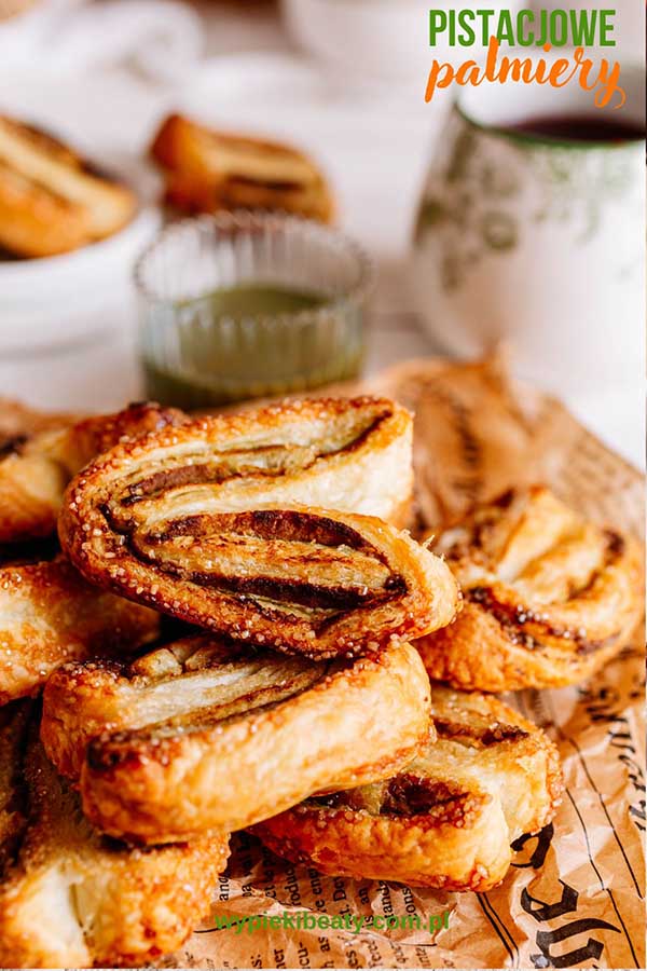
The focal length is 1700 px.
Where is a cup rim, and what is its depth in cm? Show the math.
Location: (262, 220)
Opposite edges: (143, 250), (374, 268)
Size in pixels = sqrt((374 - 143)^2 + (268 - 250)^2) = 232 px
Real size: about 6.7 cm
Depth = focal length * real size / size in pixels = 1700 * 6.7 / 232 = 49.1 cm
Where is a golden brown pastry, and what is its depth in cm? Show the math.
Location: (257, 528)
Opposite edges: (66, 502), (448, 570)
Size in pixels = sqrt((448 - 66)^2 + (570 - 502)^2) = 388 px
Real size: about 7.2 cm
Depth = focal length * real size / size in pixels = 1700 * 7.2 / 388 = 31.5 cm
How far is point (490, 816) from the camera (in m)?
0.315
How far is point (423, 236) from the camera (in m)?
0.474
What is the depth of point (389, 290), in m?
0.533
